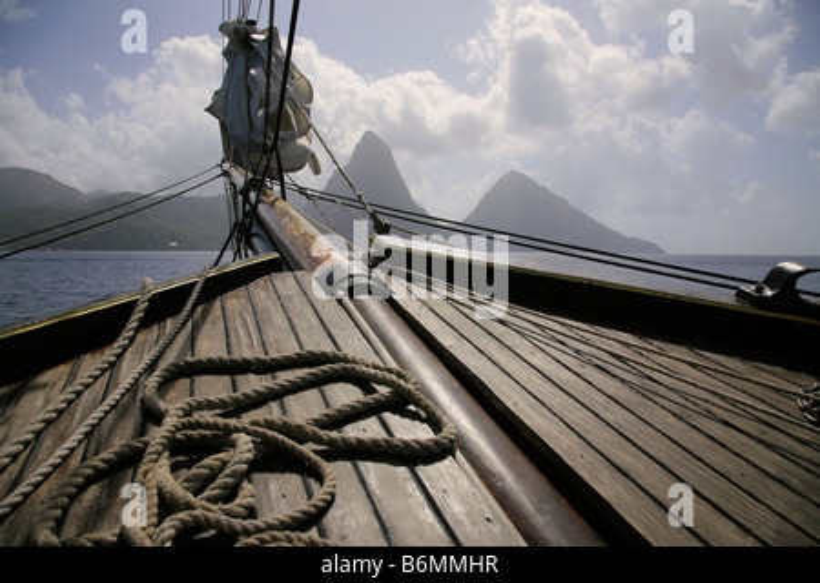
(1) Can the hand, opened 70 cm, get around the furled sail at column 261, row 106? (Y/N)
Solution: N.
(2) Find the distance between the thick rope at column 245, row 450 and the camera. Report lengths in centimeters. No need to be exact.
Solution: 96 cm.
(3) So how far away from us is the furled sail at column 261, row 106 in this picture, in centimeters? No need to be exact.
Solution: 508 cm.
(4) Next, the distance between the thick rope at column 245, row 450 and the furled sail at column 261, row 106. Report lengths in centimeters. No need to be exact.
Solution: 493 cm.
